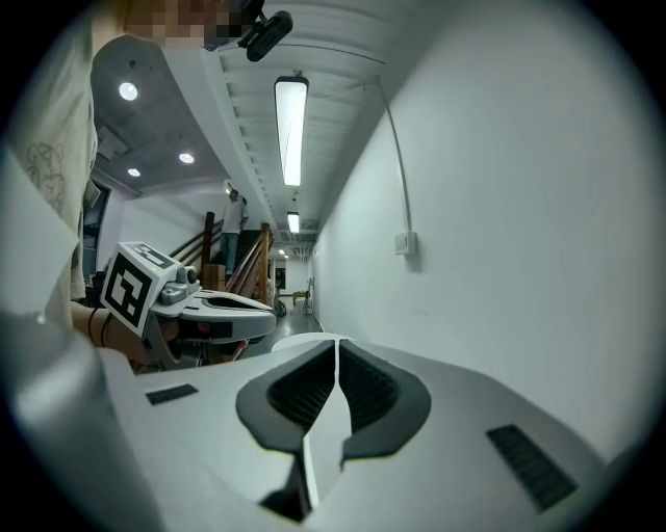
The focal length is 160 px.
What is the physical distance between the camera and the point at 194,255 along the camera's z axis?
104.34 inches

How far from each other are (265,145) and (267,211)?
5.202ft

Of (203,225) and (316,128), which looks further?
(203,225)

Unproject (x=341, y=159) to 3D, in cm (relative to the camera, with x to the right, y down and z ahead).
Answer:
(7.3, -127.5, 170.8)

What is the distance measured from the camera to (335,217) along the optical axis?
2050 mm

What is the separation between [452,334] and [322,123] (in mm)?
1793

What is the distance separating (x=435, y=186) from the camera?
1.505 feet

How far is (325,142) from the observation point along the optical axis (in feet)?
4.73

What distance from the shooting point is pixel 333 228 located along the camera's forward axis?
216.7cm

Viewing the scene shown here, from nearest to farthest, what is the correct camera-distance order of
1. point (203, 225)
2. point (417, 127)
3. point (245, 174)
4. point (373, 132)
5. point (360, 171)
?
point (417, 127) → point (373, 132) → point (360, 171) → point (245, 174) → point (203, 225)

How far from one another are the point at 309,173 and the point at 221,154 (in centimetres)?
114.0

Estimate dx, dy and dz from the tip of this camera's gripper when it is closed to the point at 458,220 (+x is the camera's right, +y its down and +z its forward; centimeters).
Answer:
(36.4, -18.0, 27.7)

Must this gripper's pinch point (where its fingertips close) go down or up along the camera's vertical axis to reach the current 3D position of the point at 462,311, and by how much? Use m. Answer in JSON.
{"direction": "down", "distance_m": 0.079}

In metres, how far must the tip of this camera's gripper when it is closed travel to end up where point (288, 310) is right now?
4.52

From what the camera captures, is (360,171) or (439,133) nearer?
(439,133)

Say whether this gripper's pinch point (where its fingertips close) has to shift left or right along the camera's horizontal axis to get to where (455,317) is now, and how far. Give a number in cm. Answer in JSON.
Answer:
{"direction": "right", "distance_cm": 35.8}

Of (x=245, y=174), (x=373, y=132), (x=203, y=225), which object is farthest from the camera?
(x=203, y=225)

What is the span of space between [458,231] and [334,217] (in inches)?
71.86

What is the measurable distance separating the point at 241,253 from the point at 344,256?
3164 mm

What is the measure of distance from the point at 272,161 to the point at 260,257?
1.95m

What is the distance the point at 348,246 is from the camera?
58.46 inches

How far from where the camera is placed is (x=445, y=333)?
41.2 cm

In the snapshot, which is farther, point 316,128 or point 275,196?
point 275,196

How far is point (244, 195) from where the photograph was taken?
205.3 centimetres

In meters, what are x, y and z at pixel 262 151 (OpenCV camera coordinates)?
(-0.839, -1.305, 1.491)

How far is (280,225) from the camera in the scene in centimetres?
383.0

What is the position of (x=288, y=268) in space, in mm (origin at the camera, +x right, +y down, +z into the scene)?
(-1278, 115, 4187)
